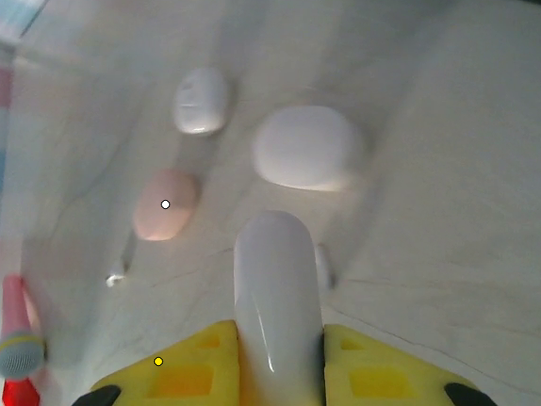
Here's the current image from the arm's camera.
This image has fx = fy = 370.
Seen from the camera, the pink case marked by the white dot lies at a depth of 25.9 cm.
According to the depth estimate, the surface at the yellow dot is 7.1 cm from the camera.
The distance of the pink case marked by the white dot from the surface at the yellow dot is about 19.7 cm.
